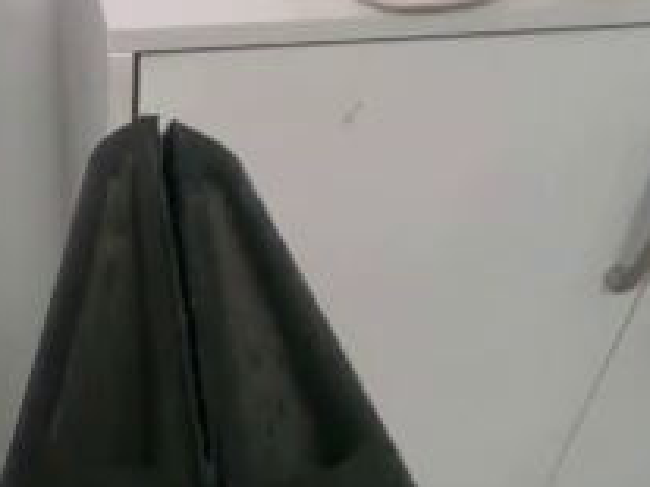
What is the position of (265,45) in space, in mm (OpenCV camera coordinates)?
(-21, -66, 350)

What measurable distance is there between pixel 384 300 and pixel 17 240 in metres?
0.35

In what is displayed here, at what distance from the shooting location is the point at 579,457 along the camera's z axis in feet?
1.91

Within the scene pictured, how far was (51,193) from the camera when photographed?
2.276 ft

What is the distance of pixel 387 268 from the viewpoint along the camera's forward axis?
0.44m

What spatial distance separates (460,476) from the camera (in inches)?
22.25

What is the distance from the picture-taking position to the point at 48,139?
664mm

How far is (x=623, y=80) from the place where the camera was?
408 millimetres

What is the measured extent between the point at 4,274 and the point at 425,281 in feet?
1.27

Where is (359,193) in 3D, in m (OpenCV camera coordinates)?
(0.011, -0.019, 0.407)

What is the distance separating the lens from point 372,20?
14.03 inches

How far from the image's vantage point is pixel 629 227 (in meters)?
0.47

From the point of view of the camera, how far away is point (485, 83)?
1.276 feet

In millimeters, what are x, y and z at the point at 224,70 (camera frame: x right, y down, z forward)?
(-35, -58, 350)
